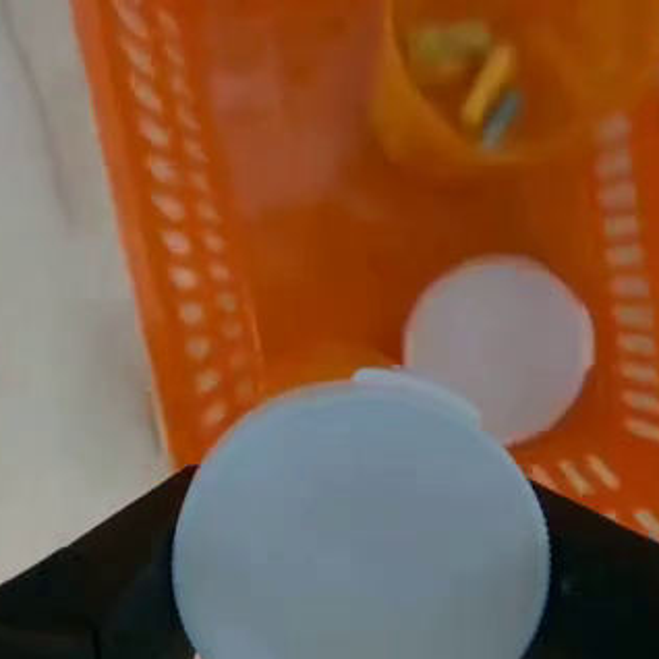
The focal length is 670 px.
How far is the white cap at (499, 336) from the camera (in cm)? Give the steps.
Real size ≈ 4.6 cm
Edge pixels: (431, 284), (577, 396)
Size in the image = √((577 − 431)² + (396 − 284)²) = 184 px
Distance = focal length × real size / size in the image = 670 × 4.6 / 184 = 16.7 cm
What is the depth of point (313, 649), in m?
0.081
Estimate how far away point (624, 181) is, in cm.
14.1
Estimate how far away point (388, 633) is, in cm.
8.0
